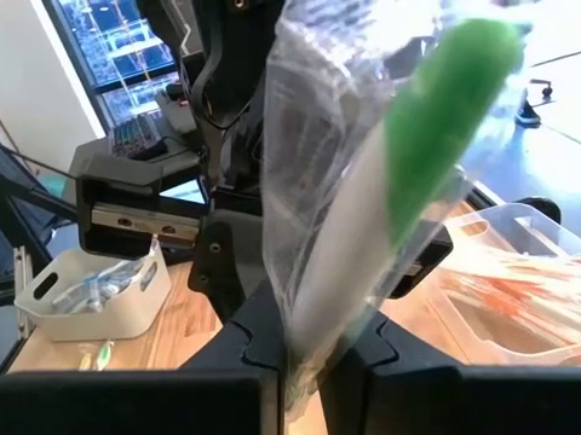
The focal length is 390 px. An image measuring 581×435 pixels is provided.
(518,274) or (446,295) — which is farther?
(446,295)

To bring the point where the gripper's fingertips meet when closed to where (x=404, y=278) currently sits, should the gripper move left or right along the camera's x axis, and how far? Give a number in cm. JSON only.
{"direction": "right", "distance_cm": 6.2}

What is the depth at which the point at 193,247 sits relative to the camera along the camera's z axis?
0.621 ft

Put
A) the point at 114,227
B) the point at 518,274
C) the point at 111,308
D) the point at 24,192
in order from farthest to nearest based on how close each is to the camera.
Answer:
the point at 24,192 > the point at 111,308 > the point at 518,274 > the point at 114,227

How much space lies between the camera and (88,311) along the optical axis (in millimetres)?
504

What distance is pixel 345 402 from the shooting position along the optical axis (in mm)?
69

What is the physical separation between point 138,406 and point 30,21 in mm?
3802

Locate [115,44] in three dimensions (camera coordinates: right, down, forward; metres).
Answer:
(-1.515, -1.505, 3.272)

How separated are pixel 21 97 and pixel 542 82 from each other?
4.096m

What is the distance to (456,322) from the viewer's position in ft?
1.412

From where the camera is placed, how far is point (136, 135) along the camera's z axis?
3.691 feet

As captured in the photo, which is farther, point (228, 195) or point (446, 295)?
point (446, 295)

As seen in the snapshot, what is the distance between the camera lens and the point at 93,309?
50.1 centimetres

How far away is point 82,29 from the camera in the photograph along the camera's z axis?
10.425ft

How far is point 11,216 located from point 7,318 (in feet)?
6.748

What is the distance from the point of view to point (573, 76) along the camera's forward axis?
3112 mm

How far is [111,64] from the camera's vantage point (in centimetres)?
334.6

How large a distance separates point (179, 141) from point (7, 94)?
9.902 feet

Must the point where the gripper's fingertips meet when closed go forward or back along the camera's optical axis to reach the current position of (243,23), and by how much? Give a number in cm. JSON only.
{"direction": "forward", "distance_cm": 8.7}

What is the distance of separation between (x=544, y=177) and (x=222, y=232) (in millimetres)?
2438

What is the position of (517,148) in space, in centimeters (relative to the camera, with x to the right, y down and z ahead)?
(140.3, -43.2, 251.7)

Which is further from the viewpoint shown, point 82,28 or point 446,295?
point 82,28

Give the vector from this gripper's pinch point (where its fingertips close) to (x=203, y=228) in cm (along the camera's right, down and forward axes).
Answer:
(-4.0, -1.3, 5.8)

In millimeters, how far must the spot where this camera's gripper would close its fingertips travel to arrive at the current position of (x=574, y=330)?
310

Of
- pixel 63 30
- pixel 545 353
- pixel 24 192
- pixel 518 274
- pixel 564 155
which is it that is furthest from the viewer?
pixel 63 30

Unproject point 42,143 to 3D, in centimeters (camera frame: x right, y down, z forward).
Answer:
(-217.3, -65.4, 327.2)

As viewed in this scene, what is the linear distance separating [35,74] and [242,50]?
367.1 centimetres
